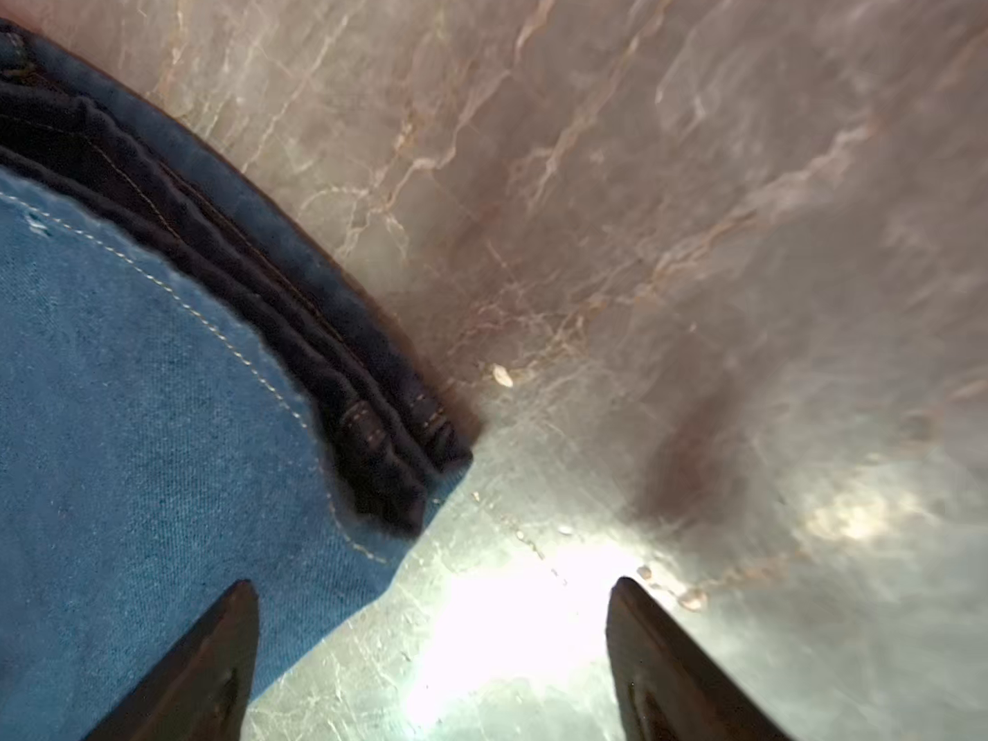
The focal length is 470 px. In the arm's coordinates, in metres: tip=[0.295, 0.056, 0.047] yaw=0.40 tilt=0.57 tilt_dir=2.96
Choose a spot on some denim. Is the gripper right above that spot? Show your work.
Denim: pixel (174, 425)
Where the gripper would land: (486, 517)
Error right in the image ≈ -0.099 m
Error up in the image ≈ 0.015 m
Image right, in the arm's axes = (cos(yaw), sin(yaw)) = (cos(0.40), sin(0.40)) = (0.921, 0.389)
Image up, in the arm's axes = (-sin(yaw), cos(yaw)) = (-0.389, 0.921)
Move = error right * image right + error up * image up = -0.099 * (0.921, 0.389) + 0.015 * (-0.389, 0.921) = (-0.097, -0.025) m
Target = tip + move = (0.295, 0.056) + (-0.097, -0.025) = (0.198, 0.031) m
Distance to move = sqrt((-0.097)^2 + (-0.025)^2) = 0.100 m
Lined up (within 0.02 m)? 0.100 >= 0.02, so no
